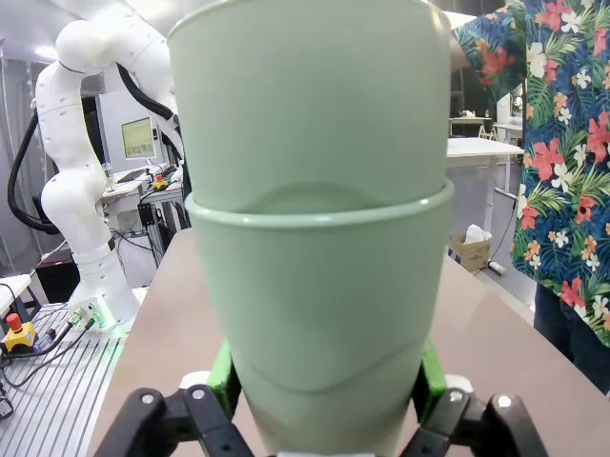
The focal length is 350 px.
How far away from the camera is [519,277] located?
6.771 ft

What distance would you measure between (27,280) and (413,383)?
3.871ft

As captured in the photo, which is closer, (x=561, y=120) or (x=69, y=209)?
(x=561, y=120)

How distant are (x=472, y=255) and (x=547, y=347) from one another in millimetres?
1974

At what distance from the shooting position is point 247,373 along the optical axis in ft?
0.324

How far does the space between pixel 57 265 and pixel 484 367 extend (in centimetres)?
241.0

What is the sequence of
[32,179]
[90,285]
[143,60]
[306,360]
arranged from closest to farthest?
[306,360] < [143,60] < [90,285] < [32,179]

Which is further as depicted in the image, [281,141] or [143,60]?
[143,60]

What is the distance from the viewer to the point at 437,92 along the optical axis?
0.067 metres

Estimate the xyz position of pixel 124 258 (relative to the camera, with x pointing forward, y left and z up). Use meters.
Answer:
(2.333, 1.360, -0.131)

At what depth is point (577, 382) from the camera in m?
0.294

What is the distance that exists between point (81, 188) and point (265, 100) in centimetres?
74.6

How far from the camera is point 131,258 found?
236.1cm

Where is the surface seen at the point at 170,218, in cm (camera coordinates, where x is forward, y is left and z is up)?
(262.4, 109.1, 18.4)

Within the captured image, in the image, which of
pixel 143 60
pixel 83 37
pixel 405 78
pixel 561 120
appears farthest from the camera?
pixel 143 60

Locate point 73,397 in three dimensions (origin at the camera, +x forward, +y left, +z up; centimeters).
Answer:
(53.4, 47.3, -32.1)

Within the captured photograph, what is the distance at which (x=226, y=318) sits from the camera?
9.2cm

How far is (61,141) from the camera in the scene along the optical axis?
590mm

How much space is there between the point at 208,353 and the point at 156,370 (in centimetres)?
8.0

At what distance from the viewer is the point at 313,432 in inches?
3.88

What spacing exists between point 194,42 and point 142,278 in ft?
8.750

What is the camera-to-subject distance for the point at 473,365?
37.0 centimetres

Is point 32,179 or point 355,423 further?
point 32,179
